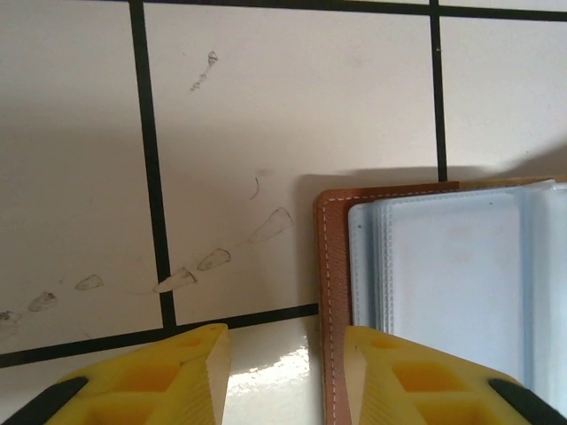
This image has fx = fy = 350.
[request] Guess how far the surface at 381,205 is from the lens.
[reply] About 4.2 inches.
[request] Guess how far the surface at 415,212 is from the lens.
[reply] About 4.2 inches.
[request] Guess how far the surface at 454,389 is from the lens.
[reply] About 2.5 inches.
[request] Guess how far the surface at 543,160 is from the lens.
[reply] About 5.5 inches.
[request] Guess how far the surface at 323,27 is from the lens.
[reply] About 4.5 inches.
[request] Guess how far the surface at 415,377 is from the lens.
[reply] About 2.8 inches.
